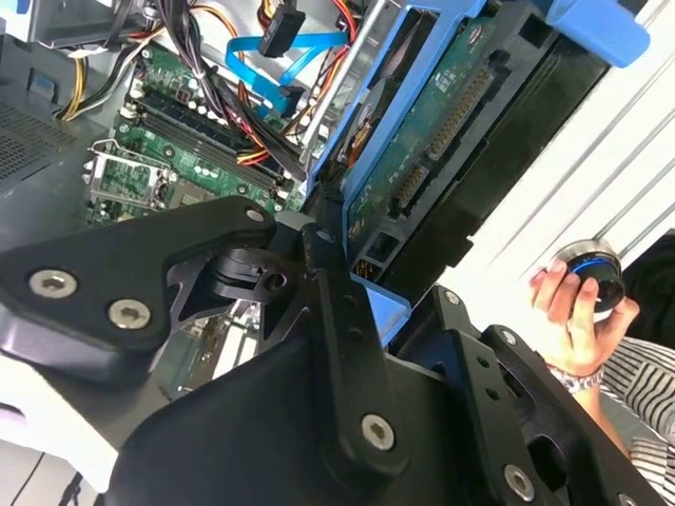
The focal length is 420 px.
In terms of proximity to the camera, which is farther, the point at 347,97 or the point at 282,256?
the point at 347,97

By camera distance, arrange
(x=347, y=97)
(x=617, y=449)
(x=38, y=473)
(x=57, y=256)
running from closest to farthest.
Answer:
(x=57, y=256), (x=617, y=449), (x=347, y=97), (x=38, y=473)

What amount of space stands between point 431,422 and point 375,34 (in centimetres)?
20.2

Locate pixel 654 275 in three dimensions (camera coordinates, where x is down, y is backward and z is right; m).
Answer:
(0.039, -0.664, 0.512)

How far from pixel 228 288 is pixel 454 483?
6.5 centimetres

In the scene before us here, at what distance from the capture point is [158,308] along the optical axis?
0.07 metres

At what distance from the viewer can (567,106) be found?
9.6 centimetres

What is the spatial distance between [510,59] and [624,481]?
0.295 ft

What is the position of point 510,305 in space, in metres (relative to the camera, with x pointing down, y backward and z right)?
(0.064, -0.493, 0.208)

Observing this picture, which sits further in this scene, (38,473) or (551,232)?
(38,473)

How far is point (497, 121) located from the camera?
0.327 ft

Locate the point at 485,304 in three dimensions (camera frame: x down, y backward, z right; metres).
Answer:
(0.063, -0.493, 0.177)

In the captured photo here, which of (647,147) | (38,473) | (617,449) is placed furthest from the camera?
(38,473)

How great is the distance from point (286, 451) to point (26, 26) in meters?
0.25

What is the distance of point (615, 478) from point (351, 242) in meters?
0.08

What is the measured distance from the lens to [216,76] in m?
0.31

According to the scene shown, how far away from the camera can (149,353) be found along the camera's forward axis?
0.06m

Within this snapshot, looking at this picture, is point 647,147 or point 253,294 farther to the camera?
point 647,147

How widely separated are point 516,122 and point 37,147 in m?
0.36

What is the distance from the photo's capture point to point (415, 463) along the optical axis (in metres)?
0.07

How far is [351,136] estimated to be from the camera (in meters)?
0.18

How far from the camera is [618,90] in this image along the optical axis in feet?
1.21

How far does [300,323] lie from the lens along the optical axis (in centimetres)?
9.2
